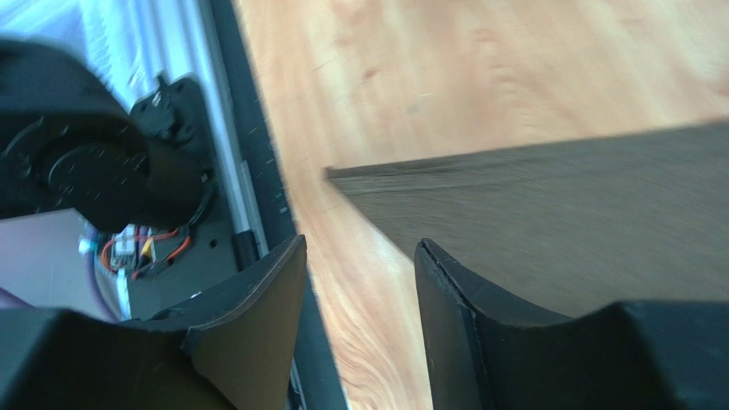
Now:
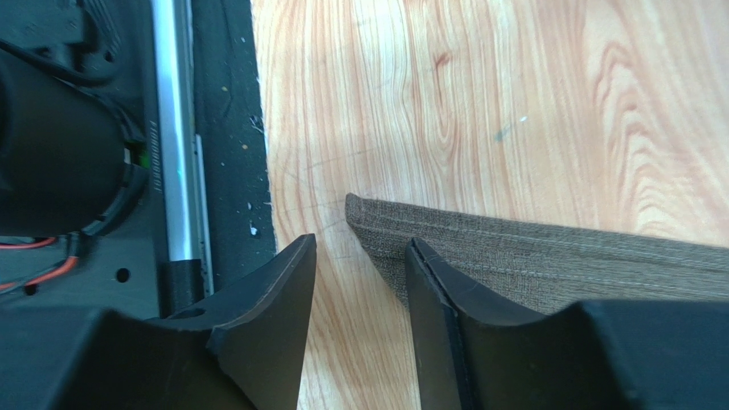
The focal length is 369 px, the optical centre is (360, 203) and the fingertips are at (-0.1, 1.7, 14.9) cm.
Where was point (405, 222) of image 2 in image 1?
[363, 176]
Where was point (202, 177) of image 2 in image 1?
[250, 185]
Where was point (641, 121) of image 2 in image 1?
[507, 73]
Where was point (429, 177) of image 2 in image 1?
[375, 146]
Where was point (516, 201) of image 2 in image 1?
[433, 145]
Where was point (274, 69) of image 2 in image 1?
[275, 109]
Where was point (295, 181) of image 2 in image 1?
[298, 171]
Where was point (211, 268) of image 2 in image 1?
[263, 234]
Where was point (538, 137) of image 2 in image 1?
[441, 103]
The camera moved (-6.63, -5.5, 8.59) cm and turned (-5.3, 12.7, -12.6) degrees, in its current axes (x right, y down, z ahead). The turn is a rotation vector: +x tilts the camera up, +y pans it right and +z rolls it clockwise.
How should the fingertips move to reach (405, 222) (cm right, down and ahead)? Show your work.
In image 1: (363, 176)
Lens distortion: small
With the camera's turn undone = (363, 176) rotated by (5.3, -12.7, 12.6) degrees = (290, 133)
Shift in x = 290 - 405 = -115 px
Pixels from centre = 290 - 360 = -70 px
Depth = (focal length × move right - pixels from centre × move ahead) / shift = (369 × (-6.63) - (-70) × 8.59) / (-115) = (-2446.47 - (-601.3)) / (-115) = -1845.17 / (-115) = 16.0 cm
Right of the camera = (x - centre x) × depth / focal length = (405 - 360) × 16.0 / 369 = 2.0 cm
Down from the camera = (y - centre y) × depth / focal length = (222 - 203) × 16.0 / 369 = 0.8 cm
From the fingertips = (right, down, depth) - fingertips = (2.0, 0.8, 16.0) - (-0.1, 1.7, 14.9) = (2.1, -0.9, 1.1) cm
If I closed now, would that point be between the fingertips? maybe
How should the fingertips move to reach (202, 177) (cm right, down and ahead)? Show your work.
In image 1: (250, 185)
Lens distortion: small
With the camera's turn undone = (250, 185) rotated by (5.3, -12.7, 12.6) degrees = (163, 111)
Shift in y = 111 - 177 = -66 px
Pixels from centre = 111 - 203 = -92 px
Depth = (focal length × move down - pixels from centre × move ahead) / shift = (369 × (-5.5) - (-92) × 8.59) / (-66) = (-2029.5 - (-790.28)) / (-66) = -1239.22 / (-66) = 18.8 cm
Right of the camera = (x - centre x) × depth / focal length = (202 - 360) × 18.8 / 369 = -8.0 cm
Down from the camera = (y - centre y) × depth / focal length = (177 - 203) × 18.8 / 369 = -1.3 cm
From the fingertips = (right, down, depth) - fingertips = (-8.0, -1.3, 18.8) - (-0.1, 1.7, 14.9) = (-7.9, -3.0, 3.9) cm
If I closed now, would that point be between the fingertips? no
